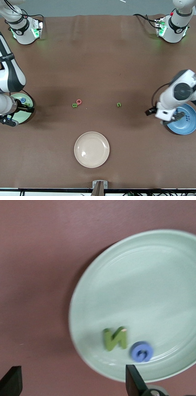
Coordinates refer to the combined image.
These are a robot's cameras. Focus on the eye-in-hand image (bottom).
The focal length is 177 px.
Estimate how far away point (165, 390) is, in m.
0.28
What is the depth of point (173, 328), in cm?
24.6
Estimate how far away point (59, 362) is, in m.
0.26
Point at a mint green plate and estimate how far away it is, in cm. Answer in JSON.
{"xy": [175, 276], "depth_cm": 22.0}
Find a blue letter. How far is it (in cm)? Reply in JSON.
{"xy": [141, 352], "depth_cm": 25.3}
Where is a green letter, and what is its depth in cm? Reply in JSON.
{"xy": [115, 338], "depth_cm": 23.9}
